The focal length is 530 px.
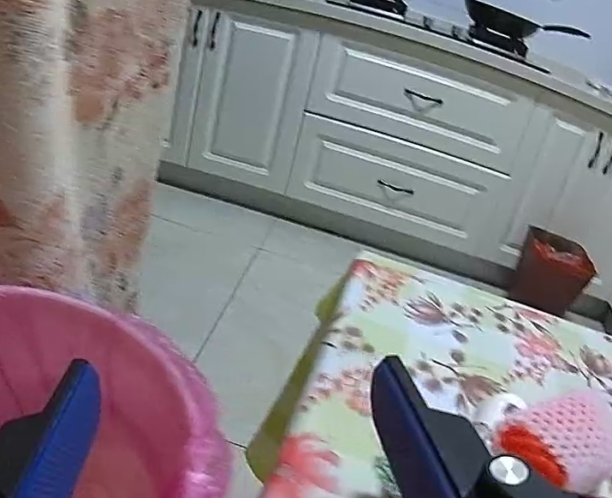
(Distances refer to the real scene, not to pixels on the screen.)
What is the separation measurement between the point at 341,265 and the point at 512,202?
2.077 feet

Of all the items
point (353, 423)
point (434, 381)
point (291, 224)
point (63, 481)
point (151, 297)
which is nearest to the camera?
point (63, 481)

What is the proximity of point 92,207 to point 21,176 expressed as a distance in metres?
0.185

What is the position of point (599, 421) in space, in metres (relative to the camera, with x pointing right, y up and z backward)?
(0.193, -0.110, -0.292)

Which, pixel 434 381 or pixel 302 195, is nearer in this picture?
pixel 434 381

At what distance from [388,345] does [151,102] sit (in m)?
0.354

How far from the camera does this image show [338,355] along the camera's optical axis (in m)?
0.448

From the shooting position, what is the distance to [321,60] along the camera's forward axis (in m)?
1.630

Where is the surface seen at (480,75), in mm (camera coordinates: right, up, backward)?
(568, 541, -1559)

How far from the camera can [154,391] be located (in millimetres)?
296

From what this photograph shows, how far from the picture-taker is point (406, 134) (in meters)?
1.688

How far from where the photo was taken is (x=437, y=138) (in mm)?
1674

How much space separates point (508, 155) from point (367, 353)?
1.405 m

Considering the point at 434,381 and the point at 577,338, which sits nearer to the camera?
the point at 434,381

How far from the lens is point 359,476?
13.47 inches

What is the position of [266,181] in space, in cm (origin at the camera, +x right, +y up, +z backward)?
(-13.8, 23.9, -185.6)

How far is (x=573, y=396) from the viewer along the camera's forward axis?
318mm

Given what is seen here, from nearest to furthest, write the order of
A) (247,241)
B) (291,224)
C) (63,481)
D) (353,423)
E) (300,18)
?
(63,481) < (353,423) < (300,18) < (247,241) < (291,224)

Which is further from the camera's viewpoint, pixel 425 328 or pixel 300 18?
pixel 300 18

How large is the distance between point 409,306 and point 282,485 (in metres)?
0.267

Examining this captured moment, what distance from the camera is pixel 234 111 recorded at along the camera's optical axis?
1758 mm

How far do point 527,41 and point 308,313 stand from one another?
1434 mm

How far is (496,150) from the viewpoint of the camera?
1.655 meters
